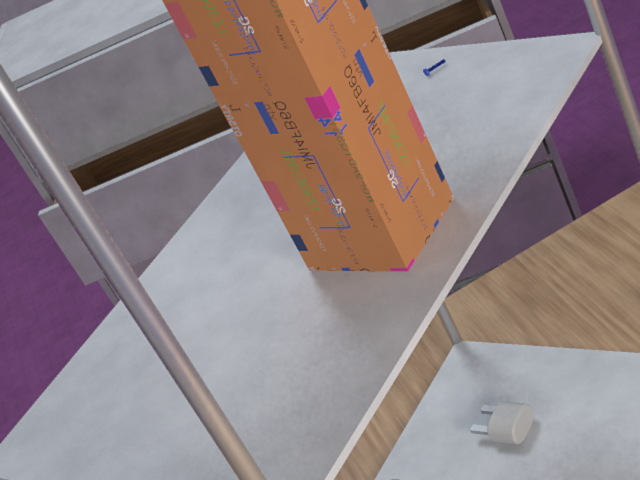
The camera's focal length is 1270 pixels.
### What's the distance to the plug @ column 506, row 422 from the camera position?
102.4 centimetres.

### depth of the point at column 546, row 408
105.0 centimetres.

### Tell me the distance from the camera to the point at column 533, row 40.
88.6 centimetres.

